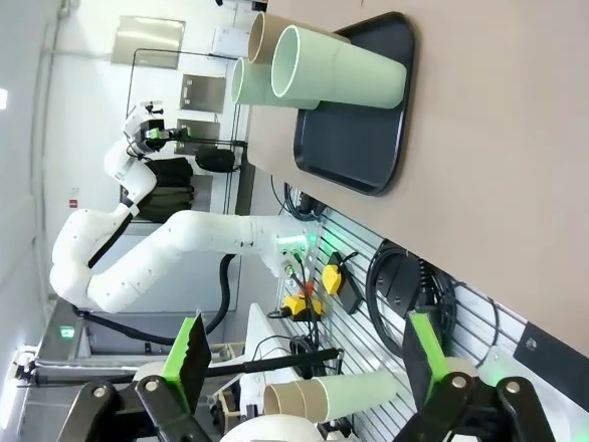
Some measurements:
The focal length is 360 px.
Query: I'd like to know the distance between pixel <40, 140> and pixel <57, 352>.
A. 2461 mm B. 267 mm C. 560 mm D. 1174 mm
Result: A
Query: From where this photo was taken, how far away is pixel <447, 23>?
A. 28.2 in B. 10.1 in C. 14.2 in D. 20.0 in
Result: C
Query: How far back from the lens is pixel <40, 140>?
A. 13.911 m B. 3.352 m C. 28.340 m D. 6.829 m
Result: B
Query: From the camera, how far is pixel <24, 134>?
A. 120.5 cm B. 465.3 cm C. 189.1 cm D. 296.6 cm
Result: D
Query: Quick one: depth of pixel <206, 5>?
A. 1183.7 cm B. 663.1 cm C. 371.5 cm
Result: C
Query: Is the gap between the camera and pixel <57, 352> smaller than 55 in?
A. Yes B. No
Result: B
